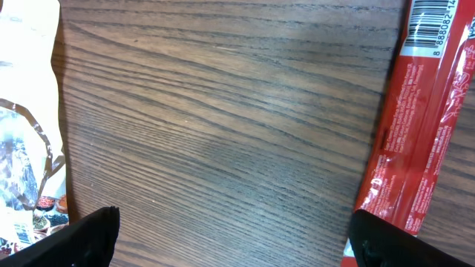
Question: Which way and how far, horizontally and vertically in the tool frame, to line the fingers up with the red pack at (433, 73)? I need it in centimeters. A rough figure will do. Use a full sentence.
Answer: To line the gripper up with the red pack at (433, 73) in its own frame, it should move 8 cm to the right and 5 cm up.

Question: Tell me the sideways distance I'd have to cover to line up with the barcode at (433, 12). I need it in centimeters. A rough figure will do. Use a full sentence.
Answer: The side-to-side move that centers the gripper on the barcode at (433, 12) is 8 cm to the right.

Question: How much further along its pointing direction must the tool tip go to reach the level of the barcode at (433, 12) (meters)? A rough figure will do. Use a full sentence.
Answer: Projected onto the approach axis, the distance from the fingertips to the barcode at (433, 12) comes to 0.04 m.

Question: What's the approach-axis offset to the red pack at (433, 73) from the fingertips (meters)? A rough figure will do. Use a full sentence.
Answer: The forward distance from the fingertips along the gripper's axis to the red pack at (433, 73) is 0.03 m.

